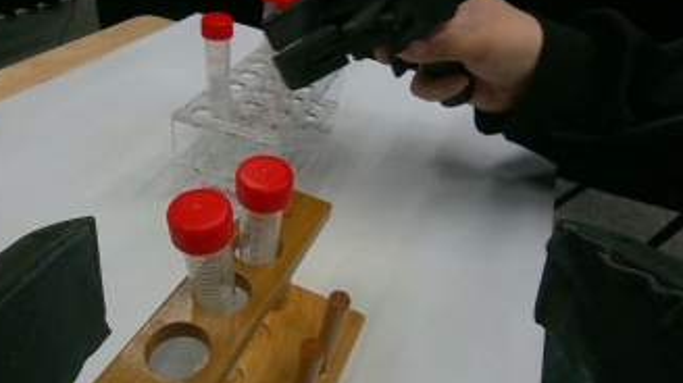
<question>Tell me how wide the red cap located at <265, 177> is.
a: 20 millimetres
b: 182 millimetres
c: 42 millimetres
d: 87 millimetres</question>
<answer>a</answer>
